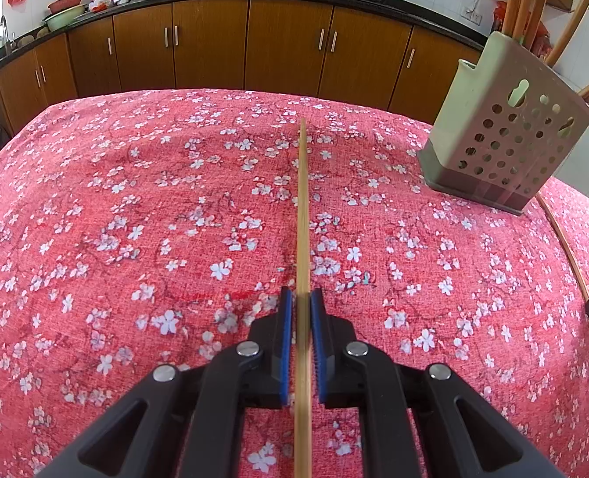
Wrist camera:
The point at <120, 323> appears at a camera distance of 11 cm.
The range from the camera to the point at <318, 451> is 9 cm.
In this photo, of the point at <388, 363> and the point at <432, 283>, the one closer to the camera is the point at <388, 363>.
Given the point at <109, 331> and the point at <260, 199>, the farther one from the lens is the point at <260, 199>.
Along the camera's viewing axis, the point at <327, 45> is 102 cm out.
